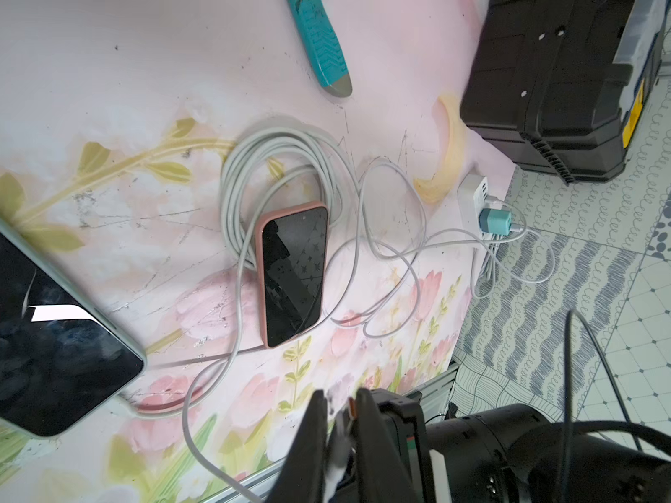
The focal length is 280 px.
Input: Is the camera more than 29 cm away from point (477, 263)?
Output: Yes.
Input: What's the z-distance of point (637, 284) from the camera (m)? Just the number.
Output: 0.553
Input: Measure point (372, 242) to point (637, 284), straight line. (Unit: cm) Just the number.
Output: 58.8
